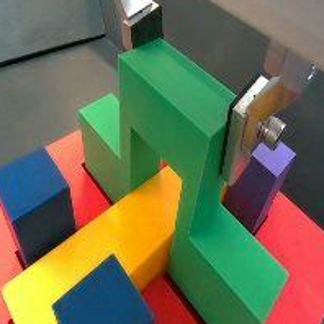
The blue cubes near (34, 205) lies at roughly 5.0 in from the camera.
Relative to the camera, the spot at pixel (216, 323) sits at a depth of 5.6 in.
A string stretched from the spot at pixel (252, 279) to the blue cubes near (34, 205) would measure 4.4 in.
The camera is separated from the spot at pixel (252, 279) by 4.9 in.
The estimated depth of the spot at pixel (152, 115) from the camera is 4.8 in.
